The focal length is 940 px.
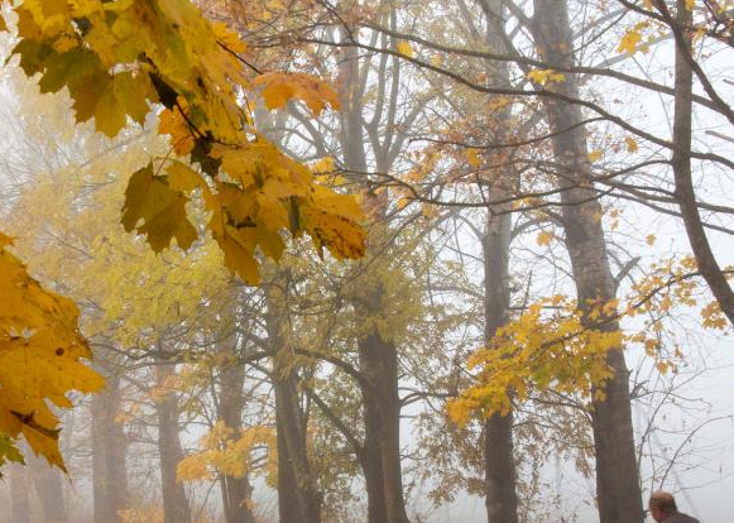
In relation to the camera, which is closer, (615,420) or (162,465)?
(615,420)

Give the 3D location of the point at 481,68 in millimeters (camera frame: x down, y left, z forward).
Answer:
(-3064, -1817, 15613)

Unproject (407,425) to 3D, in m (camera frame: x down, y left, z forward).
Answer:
(3.40, -0.82, 19.25)

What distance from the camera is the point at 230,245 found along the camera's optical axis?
200 centimetres

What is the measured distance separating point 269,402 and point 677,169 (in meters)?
12.9

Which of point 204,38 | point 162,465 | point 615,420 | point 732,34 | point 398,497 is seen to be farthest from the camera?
point 162,465

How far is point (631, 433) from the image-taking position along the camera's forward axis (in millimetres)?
13624

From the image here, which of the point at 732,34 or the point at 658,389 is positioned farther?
the point at 658,389

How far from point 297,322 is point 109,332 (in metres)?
3.46

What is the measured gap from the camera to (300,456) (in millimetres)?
16983

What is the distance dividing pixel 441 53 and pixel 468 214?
2998 mm

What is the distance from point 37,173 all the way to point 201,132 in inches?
779

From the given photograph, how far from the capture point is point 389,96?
16804mm

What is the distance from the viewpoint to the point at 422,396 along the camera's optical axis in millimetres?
16639

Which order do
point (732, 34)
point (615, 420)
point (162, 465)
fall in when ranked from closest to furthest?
point (732, 34) < point (615, 420) < point (162, 465)

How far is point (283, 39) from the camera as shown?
957cm

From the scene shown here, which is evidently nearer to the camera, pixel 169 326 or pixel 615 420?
pixel 615 420

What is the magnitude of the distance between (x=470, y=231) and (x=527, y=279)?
168 centimetres

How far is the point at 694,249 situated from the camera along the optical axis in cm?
1008

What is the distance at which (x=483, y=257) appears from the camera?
16721mm

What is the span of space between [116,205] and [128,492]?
1399 cm

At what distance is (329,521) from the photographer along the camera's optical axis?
1892 centimetres

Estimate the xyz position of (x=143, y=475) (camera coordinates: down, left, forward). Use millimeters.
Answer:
(6920, 7241, 29319)
